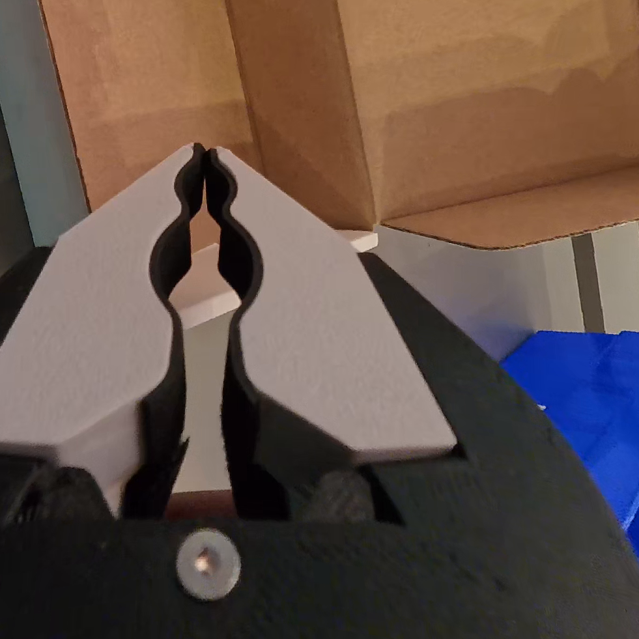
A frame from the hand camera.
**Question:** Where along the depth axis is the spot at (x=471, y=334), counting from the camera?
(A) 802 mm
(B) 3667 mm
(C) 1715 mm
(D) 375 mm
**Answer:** D

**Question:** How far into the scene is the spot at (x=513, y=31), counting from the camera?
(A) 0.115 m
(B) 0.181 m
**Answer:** B

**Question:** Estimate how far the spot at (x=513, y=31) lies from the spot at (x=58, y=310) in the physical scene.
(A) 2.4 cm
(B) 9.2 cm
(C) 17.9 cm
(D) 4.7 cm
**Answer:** C

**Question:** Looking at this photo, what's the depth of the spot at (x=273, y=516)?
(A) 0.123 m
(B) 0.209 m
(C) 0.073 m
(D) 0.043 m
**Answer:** B

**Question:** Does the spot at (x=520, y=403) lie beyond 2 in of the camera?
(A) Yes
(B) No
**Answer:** A

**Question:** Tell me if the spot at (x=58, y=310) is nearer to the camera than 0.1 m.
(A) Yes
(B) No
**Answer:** A

